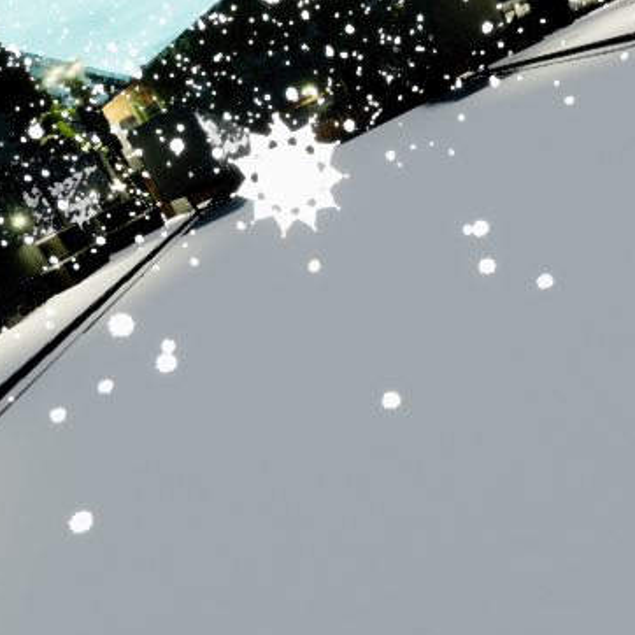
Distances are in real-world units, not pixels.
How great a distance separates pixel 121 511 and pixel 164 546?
892 millimetres

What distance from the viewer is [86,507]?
479 centimetres

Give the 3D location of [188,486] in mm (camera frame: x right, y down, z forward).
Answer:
(-956, 1281, 4279)

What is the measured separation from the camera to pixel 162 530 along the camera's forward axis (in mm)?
3901

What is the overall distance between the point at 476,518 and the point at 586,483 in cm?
54

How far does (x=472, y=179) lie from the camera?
8.93m

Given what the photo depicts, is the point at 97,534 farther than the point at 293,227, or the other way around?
the point at 293,227

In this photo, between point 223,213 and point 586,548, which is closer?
point 586,548

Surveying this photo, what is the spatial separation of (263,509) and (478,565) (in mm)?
1545

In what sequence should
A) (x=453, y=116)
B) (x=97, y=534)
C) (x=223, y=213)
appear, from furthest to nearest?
1. (x=223, y=213)
2. (x=453, y=116)
3. (x=97, y=534)

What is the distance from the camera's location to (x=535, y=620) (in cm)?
205

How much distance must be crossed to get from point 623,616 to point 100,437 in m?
5.48

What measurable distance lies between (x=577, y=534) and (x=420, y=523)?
0.78 meters

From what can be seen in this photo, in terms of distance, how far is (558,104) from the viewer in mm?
11386

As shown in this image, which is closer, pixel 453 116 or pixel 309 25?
pixel 453 116

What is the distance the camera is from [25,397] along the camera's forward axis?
32.0 ft

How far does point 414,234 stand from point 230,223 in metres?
12.6

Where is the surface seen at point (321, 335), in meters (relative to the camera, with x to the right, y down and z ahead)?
(0.07, 0.20, 5.80)

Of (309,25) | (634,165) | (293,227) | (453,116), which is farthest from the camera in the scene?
(309,25)

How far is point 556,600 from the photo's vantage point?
2.08 m

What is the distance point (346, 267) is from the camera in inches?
304

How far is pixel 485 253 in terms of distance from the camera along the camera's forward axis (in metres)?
5.75

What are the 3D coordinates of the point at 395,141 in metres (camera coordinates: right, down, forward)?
(2.70, -5.94, 18.99)
